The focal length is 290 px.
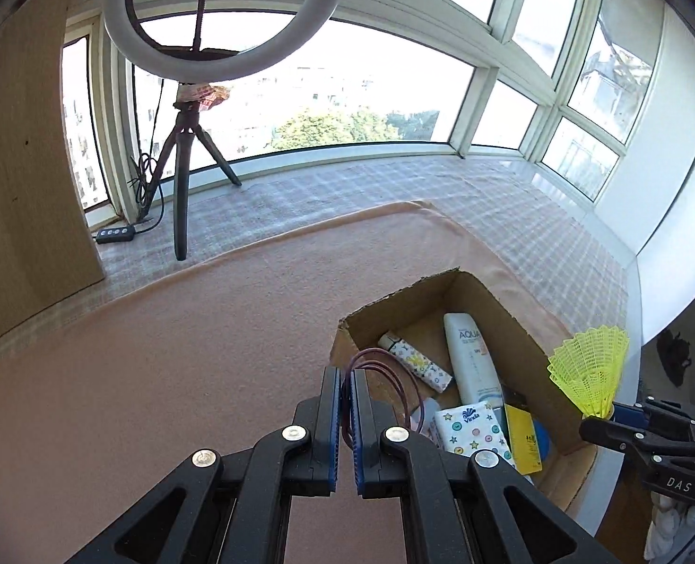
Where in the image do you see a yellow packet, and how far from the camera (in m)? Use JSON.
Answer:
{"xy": [523, 433], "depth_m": 0.209}

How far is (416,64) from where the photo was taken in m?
0.548

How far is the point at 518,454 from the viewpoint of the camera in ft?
0.617

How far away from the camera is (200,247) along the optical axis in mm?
346

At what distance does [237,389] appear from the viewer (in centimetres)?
23.2

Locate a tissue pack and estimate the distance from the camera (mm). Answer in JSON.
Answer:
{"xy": [473, 431], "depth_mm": 187}

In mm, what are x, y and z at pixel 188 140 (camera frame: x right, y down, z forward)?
(-193, -177, 287)

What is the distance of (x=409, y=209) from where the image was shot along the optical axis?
0.491 meters

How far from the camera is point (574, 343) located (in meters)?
0.127

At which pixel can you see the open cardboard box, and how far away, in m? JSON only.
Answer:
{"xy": [494, 323], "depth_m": 0.281}

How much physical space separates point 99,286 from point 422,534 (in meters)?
0.404

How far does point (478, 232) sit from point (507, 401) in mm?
350

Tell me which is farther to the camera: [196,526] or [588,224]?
[588,224]

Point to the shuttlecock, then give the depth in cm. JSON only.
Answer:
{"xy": [589, 362], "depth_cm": 11.7}

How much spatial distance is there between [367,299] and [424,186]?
371mm

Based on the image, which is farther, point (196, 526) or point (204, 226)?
point (204, 226)

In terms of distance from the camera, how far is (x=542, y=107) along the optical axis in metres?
0.990

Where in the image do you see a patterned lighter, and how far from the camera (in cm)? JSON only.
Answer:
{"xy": [416, 360], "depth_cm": 26.4}

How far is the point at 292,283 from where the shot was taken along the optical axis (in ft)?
1.080

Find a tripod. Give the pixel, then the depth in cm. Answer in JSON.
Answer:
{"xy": [185, 157], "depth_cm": 29.1}

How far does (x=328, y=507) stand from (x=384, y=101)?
2.412ft

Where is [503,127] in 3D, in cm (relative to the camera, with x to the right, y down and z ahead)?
(64.9, -65.6, 96.8)

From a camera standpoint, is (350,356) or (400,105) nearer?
(350,356)
